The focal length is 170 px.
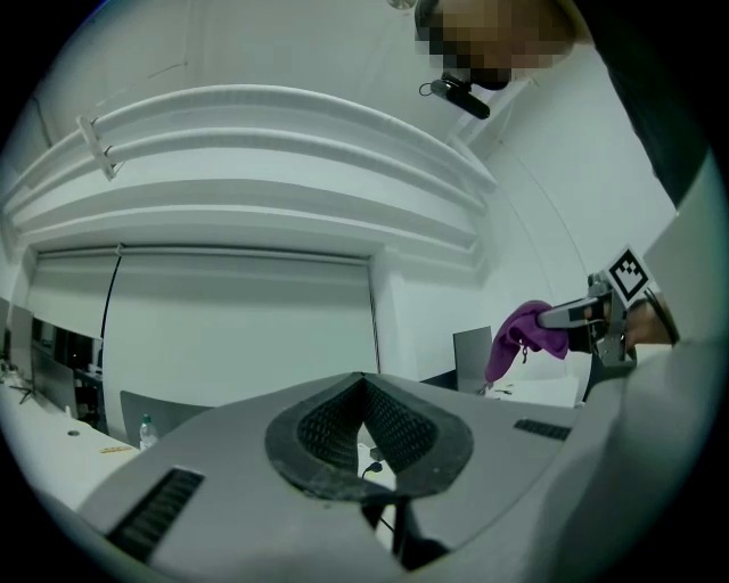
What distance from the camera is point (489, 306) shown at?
1316 mm

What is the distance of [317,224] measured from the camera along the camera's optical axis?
87.8cm

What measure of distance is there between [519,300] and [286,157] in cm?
195.0

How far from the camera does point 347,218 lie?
0.999 metres

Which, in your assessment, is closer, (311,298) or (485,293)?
(311,298)

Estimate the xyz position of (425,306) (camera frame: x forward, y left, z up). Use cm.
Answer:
(101.9, -38.6, -10.1)

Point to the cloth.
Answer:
(522, 334)

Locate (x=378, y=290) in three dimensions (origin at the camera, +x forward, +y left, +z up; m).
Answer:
(1.068, -0.100, -0.003)

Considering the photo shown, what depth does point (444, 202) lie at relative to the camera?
1334 mm

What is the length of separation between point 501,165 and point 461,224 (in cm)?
85.0

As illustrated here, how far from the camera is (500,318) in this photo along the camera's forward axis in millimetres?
1220

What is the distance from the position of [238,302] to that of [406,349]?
0.909m

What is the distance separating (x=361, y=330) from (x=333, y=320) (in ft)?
0.602

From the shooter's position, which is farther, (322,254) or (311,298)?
(322,254)

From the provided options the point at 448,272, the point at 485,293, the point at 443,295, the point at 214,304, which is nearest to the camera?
the point at 214,304

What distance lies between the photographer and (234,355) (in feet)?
2.299

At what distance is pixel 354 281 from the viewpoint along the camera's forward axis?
1100 mm

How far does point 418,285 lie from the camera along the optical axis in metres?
1.050
